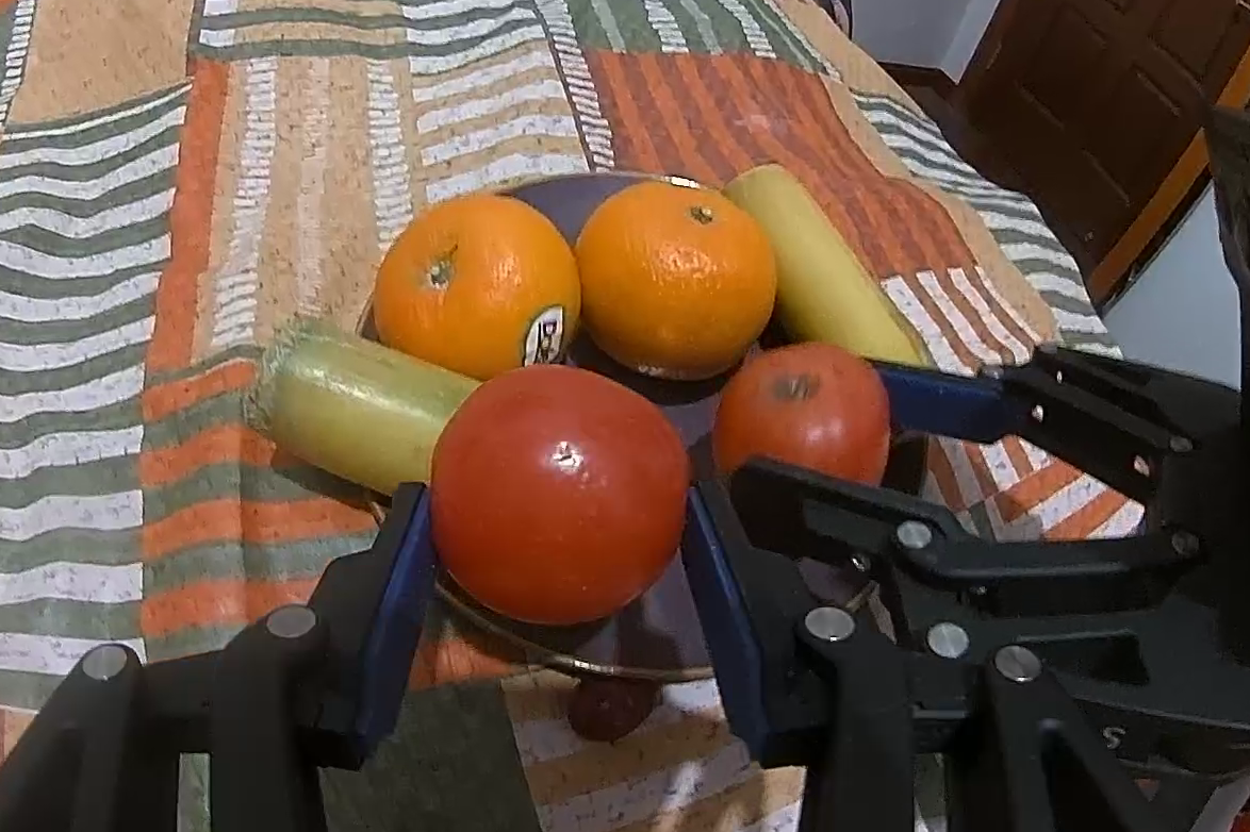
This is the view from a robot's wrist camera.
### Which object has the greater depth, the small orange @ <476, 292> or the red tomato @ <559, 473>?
small orange

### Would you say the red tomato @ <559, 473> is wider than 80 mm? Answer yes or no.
no

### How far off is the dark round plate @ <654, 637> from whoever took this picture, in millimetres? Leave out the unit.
162

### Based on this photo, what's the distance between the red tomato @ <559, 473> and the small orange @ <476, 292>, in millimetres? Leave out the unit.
86

